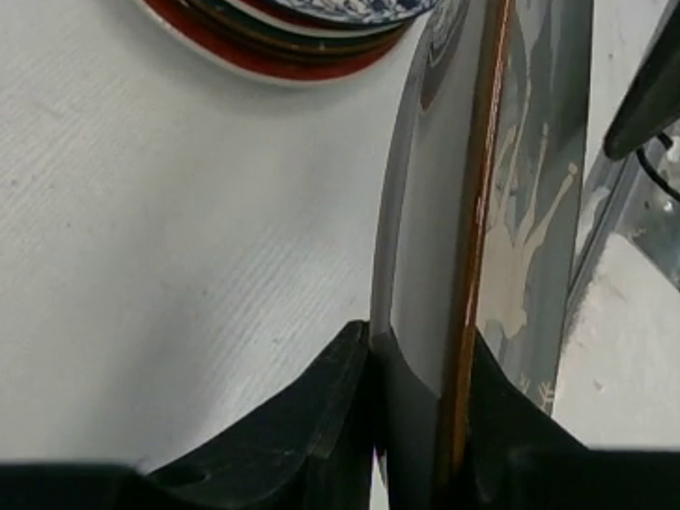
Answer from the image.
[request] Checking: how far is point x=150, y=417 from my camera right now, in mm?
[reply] 382 mm or so.
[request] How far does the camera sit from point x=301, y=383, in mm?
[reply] Point x=301, y=383 sits about 110 mm away.
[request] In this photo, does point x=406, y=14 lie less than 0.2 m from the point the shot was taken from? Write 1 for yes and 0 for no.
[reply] 0
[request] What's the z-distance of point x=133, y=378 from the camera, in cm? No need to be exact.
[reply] It's about 38 cm away.
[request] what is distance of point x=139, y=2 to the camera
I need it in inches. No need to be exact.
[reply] That's 15 in.
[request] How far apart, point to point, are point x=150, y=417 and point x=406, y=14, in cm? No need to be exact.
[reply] Looks like 26 cm.
